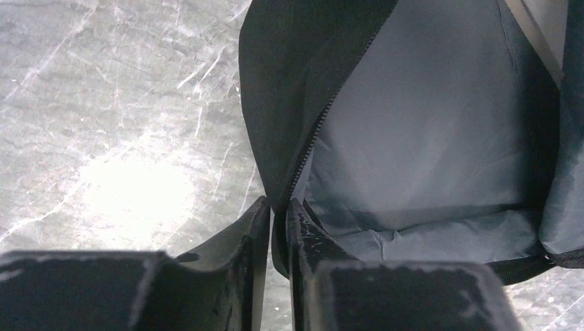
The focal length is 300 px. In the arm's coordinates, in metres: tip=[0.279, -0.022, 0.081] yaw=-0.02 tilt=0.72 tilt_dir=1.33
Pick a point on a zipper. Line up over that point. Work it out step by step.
Zipper: at (307, 146)
Going straight down, the gripper lands at: (267, 178)
Error right in the image ~ 0.010 m
Error up in the image ~ 0.030 m
Image right, in the arm's axes = (cos(yaw), sin(yaw)) = (cos(-0.02), sin(-0.02)) = (1.000, -0.020)
Image up, in the arm's axes = (-sin(yaw), cos(yaw)) = (0.020, 1.000)
Move = error right * image right + error up * image up = 0.010 * (1.000, -0.020) + 0.030 * (0.020, 1.000) = (0.011, 0.030) m
Target = tip + move = (0.279, -0.022) + (0.011, 0.030) = (0.290, 0.008) m
Length of the move = sqrt(0.011**2 + 0.030**2) = 0.032 m
Already lined up (within 0.02 m)? 0.032 >= 0.02, so no
